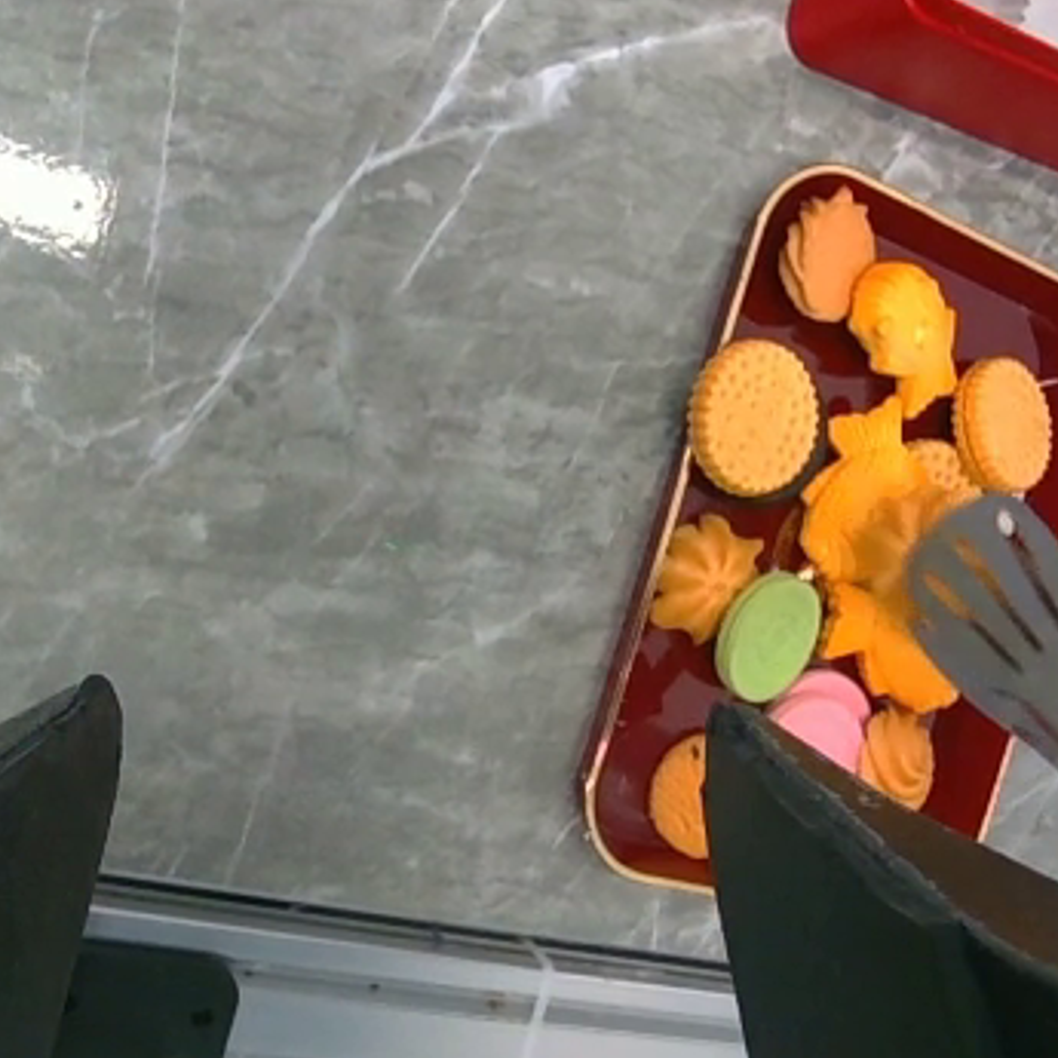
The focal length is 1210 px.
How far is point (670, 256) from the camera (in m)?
0.388
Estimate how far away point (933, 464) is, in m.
0.416
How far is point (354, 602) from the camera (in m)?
0.366
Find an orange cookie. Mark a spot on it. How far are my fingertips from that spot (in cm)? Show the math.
Where the fingertips would meet: at (408, 721), depth: about 14.9 cm
Orange cookie: at (755, 409), depth: about 37.0 cm
Ahead = object depth - fingertip depth = 37.0 - 14.9 = 22.1 cm
Right of the fingertips: about 9.8 cm
Down from the fingertips: about -7.0 cm
Distance = sqrt(ahead^2 + right^2 + down^2) = sqrt(22.1^2 + 9.8^2 + (-7.0)^2) = 25.2 cm
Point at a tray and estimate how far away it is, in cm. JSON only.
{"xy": [1016, 308], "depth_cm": 43.5}
